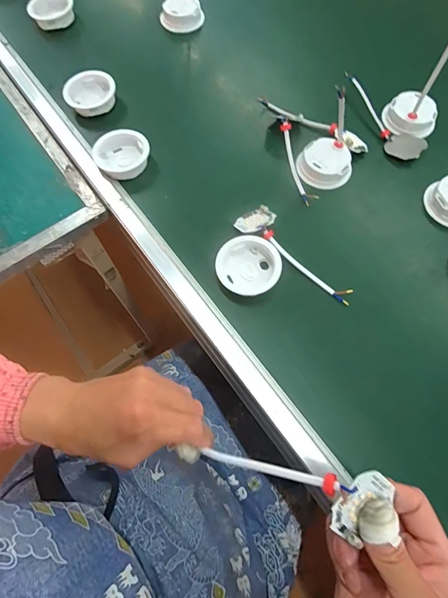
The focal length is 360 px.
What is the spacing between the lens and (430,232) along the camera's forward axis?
0.445 meters

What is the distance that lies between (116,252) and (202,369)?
0.518m

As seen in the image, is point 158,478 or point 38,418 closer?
point 38,418

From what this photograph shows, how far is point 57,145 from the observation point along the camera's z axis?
19.70 inches

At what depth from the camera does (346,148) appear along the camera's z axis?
466 millimetres

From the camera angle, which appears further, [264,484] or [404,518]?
[264,484]

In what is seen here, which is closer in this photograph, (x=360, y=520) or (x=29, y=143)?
(x=360, y=520)

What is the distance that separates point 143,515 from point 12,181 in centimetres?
44.9

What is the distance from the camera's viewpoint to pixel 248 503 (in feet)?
1.536

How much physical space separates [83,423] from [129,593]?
0.136 metres

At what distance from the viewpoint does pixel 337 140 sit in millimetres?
465

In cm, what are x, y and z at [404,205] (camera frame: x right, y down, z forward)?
(23.2, -12.1, 46.0)

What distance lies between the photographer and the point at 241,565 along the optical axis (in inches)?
15.87

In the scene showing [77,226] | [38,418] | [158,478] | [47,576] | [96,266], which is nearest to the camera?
[47,576]

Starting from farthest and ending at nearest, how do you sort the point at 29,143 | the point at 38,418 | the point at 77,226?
1. the point at 29,143
2. the point at 77,226
3. the point at 38,418

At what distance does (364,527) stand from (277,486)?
30.7 centimetres

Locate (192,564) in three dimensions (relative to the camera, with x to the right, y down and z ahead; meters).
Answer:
(-0.032, 0.264, 0.356)

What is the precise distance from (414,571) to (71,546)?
233 mm

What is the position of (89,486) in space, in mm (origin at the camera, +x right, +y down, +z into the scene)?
(-147, 205, 389)

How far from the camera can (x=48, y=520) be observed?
0.893ft

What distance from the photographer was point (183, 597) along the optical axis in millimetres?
337

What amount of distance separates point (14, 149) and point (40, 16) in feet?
0.811

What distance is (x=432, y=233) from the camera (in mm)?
444
